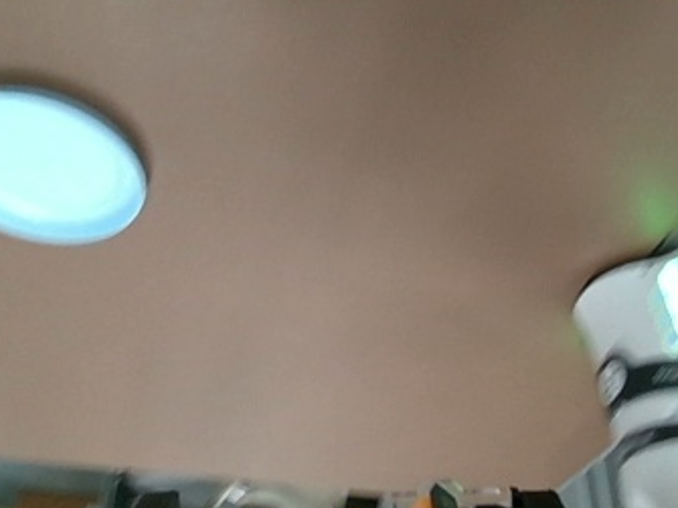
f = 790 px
Query: Any idea how far the point at [144, 440] is from the point at [134, 118]? I need it in metres. Answer in JSON.
Result: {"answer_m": 0.667}
Query: Say the depth of the point at [604, 177]. I need it in metres. Answer in JSON.
Result: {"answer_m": 0.711}
Query: The point at [367, 49] vs the point at [634, 403], which is nearer the lens? Answer in JSON.
Result: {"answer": "point at [367, 49]"}
Query: Estimate depth: the point at [134, 118]. I need it in metres. Answer in JSON.
Result: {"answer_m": 0.672}
Query: Distance between the point at [634, 403] and the point at [94, 328] please
I need it in metres. Answer in JSON.
Result: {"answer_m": 0.609}
Query: depth check: the point at [144, 440] beyond the point at [440, 67]? Answer in JSON.
Result: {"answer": true}
Query: Tell me how far into the scene the point at [94, 328] sits, measured from the camera. I need it in metres. Answer in JSON.
Result: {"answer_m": 0.945}
